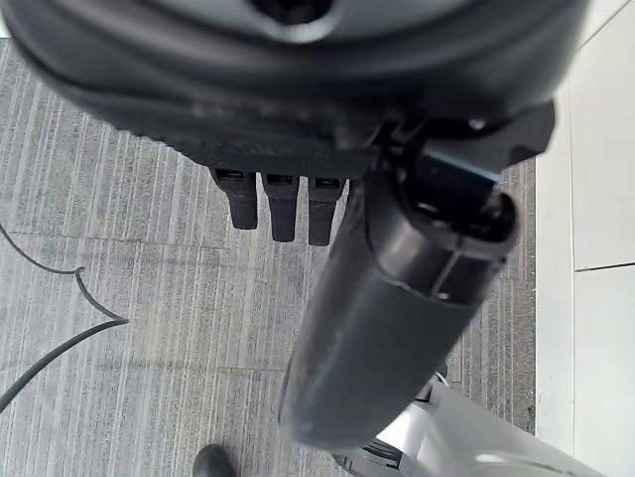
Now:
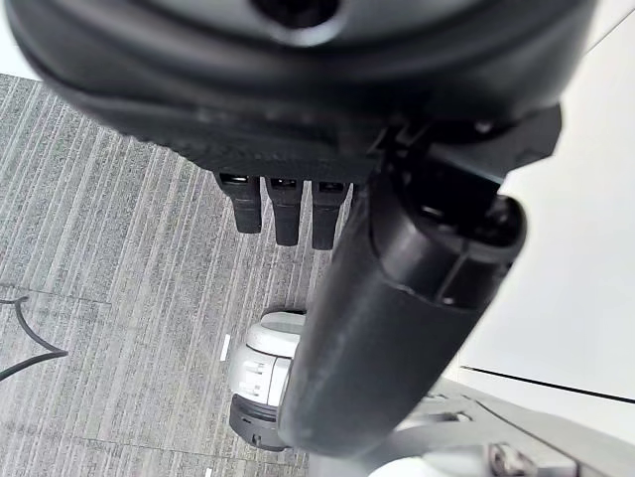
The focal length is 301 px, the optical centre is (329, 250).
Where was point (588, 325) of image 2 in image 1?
out of view
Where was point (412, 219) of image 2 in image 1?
on the gripper
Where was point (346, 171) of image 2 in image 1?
on the gripper
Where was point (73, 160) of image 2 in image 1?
hidden
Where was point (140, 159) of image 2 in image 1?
hidden
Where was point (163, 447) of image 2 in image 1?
hidden
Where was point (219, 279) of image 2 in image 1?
hidden
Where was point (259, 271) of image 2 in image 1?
hidden
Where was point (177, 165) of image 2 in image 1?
hidden
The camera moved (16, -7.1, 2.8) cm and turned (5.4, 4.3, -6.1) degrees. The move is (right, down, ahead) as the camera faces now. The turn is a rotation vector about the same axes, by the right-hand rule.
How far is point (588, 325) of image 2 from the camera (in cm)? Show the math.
In image 1: out of view, so can't triangulate
Estimated depth: about 30.8 cm
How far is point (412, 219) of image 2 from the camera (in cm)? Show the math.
In image 1: it moves with the camera, so can't triangulate
Estimated depth: about 4.6 cm
